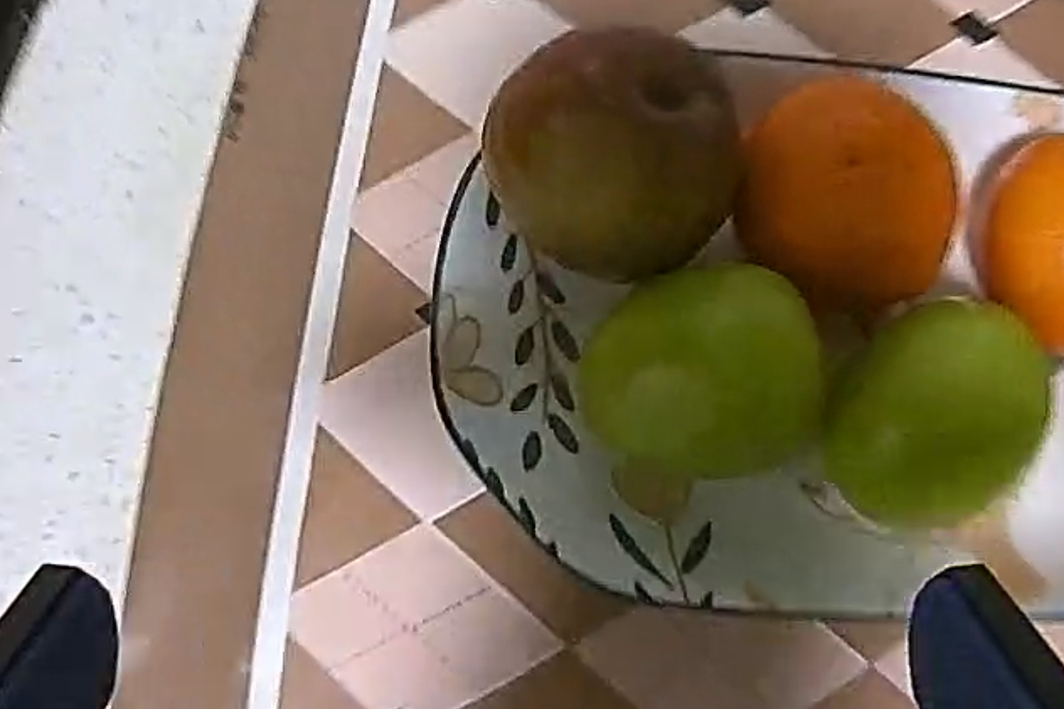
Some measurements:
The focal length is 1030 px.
Input: Of the two upright gridlines in a rule-of-thirds overlay, which one, right or left, is closer to the orange fruit seen at 851,181?
Output: Right.
Input: Which direction, right or left, would a camera pan that heads away from the orange fruit seen at 851,181?
Output: Left.
